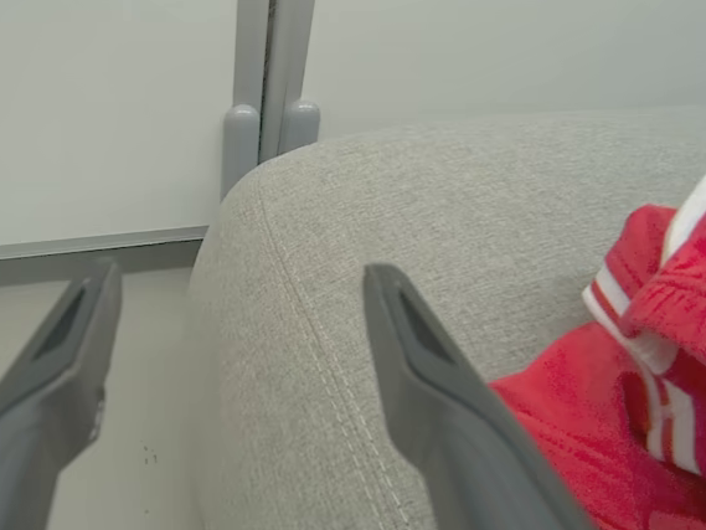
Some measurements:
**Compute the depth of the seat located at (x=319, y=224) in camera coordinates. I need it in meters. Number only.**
0.33

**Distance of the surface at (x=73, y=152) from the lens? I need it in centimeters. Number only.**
59

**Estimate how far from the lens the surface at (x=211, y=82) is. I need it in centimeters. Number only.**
60

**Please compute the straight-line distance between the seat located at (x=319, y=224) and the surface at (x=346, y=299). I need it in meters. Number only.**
0.06

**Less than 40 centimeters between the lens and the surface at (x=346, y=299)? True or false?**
true

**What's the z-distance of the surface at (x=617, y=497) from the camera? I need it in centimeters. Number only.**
19

